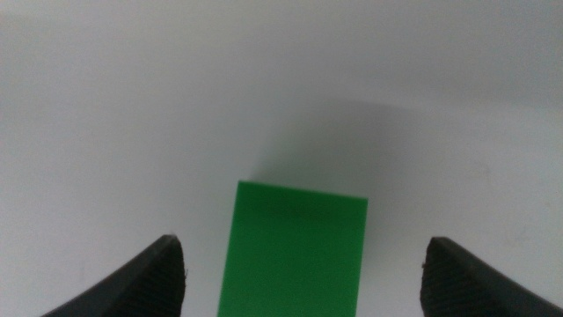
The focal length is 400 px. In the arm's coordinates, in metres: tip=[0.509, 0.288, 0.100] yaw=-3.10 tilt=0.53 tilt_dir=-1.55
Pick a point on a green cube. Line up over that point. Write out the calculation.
Green cube: pixel (292, 276)
Going straight down, the gripper lands at: (299, 257)
Error right in the picture: about -0.002 m
Error up in the picture: about -0.007 m
Picture right, in the arm's axes = (cos(yaw), sin(yaw)) = (cos(-3.10), sin(-3.10)) = (-0.999, -0.042)
Picture up, in the arm's axes = (-sin(yaw), cos(yaw)) = (0.042, -0.999)
Move = error right * picture right + error up * picture up = -0.002 * (-0.999, -0.042) + (-0.007) * (0.042, -0.999) = (0.002, 0.007) m
Goal = tip + move = (0.509, 0.288) + (0.002, 0.007) = (0.511, 0.295) m
Length of the move = sqrt(0.002^2 + 0.007^2) = 0.007 m
Lined up already (within 0.02 m)? 0.007 < 0.02, so yes
